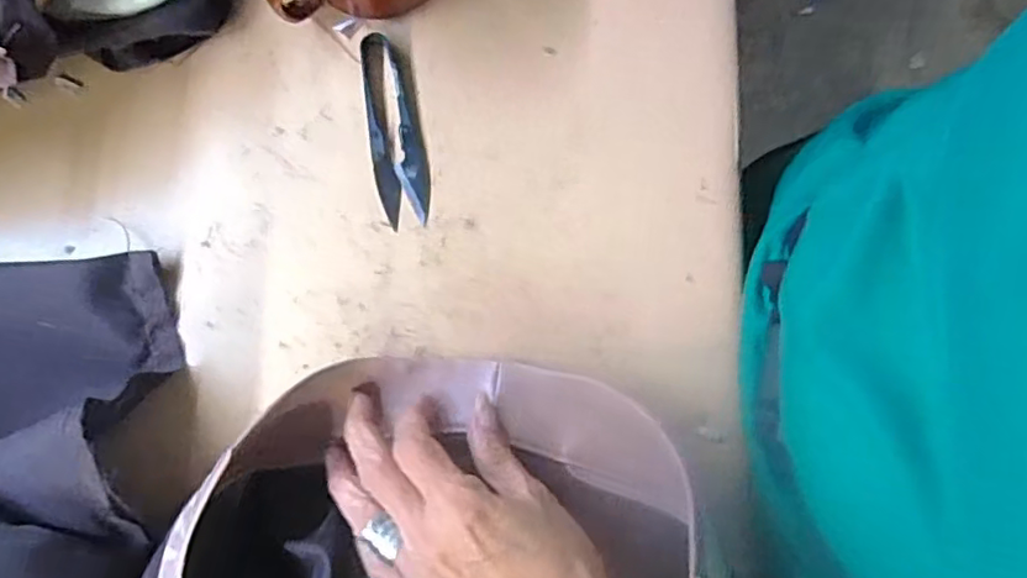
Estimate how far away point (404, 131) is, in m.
0.362
